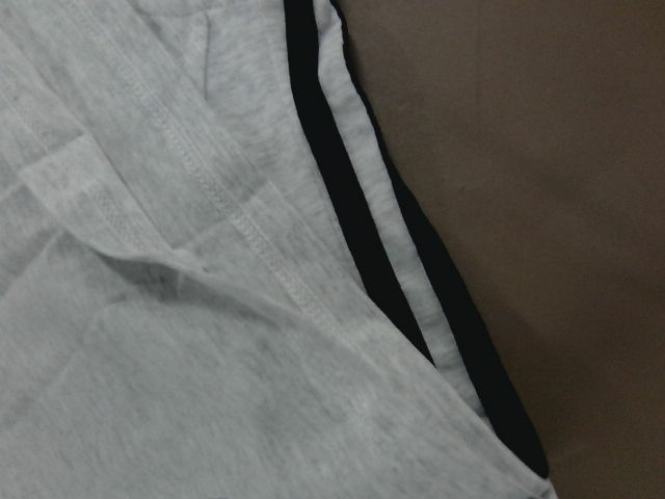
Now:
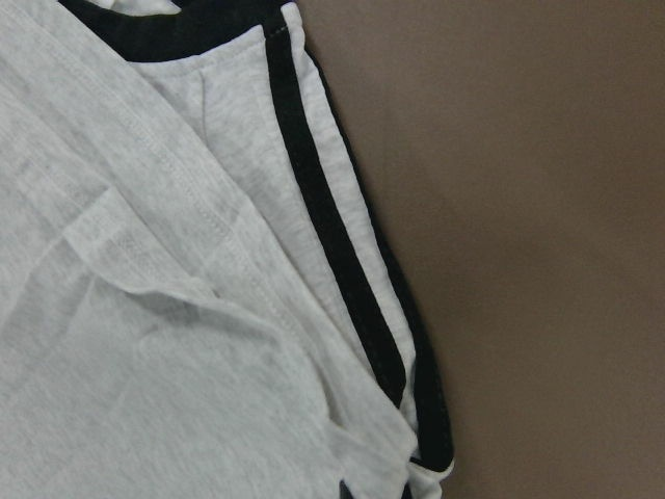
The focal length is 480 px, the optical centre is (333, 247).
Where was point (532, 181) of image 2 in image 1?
out of view
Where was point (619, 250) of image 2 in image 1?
out of view
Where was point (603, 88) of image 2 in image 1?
out of view
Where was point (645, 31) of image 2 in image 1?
out of view
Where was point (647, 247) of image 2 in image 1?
out of view
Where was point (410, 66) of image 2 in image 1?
out of view
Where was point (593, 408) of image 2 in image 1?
out of view
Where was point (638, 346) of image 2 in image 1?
out of view
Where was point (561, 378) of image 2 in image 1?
out of view
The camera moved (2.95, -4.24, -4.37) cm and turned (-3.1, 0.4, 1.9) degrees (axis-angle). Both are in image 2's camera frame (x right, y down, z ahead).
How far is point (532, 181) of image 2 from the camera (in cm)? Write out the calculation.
In image 1: out of view, so can't triangulate
Estimated depth ~ 19.0 cm
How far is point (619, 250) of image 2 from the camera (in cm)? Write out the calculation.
In image 1: out of view, so can't triangulate
Estimated depth ~ 18.5 cm
